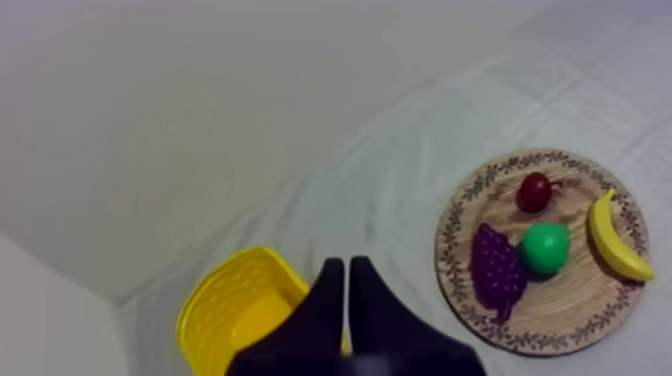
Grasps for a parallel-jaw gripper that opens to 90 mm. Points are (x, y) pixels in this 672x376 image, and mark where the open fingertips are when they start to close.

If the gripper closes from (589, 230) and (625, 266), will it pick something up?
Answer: No

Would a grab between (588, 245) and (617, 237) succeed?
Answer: Yes

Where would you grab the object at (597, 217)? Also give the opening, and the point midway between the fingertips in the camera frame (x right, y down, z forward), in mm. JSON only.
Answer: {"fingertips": [[583, 252], [630, 243]], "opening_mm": 78, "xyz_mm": [380, 80, 439]}

